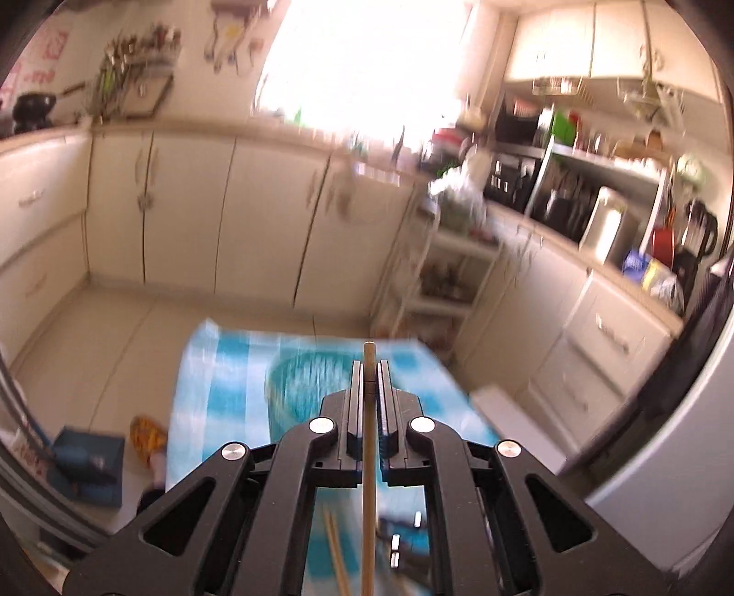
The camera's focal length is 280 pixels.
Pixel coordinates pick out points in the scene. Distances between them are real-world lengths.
measured distance pixel x=265, y=328 to pixel x=477, y=130: 147.4 centimetres
pixel x=551, y=210 depth: 100.6 centimetres
farthest of pixel x=285, y=214 and pixel x=194, y=372: pixel x=285, y=214
pixel x=194, y=372 ↔ pixel x=285, y=214 distance: 80.3 centimetres
pixel x=577, y=136 ↔ pixel x=277, y=256 distance: 151.3 centimetres
pixel x=577, y=136 z distance from camera: 88.4 centimetres
pixel x=477, y=130 distance from viewpoint: 124.7 centimetres
